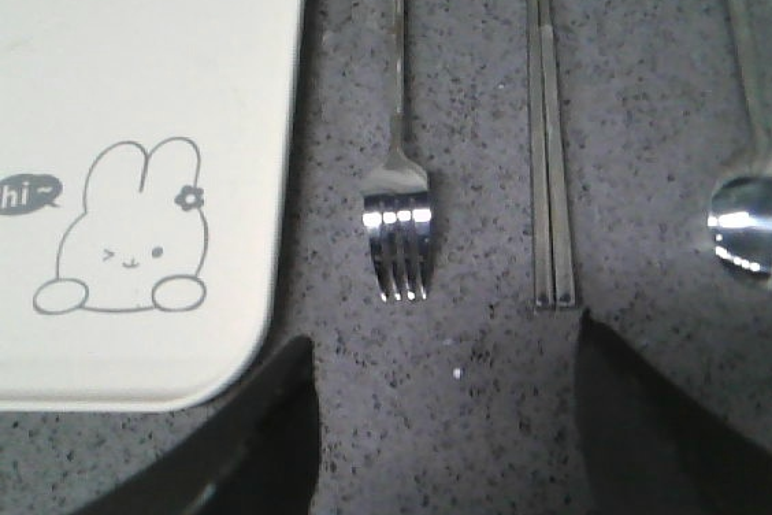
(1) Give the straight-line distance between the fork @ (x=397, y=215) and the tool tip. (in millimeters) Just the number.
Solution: 124
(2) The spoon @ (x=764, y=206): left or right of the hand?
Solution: right
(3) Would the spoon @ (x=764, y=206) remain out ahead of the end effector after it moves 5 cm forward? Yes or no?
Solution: Yes.
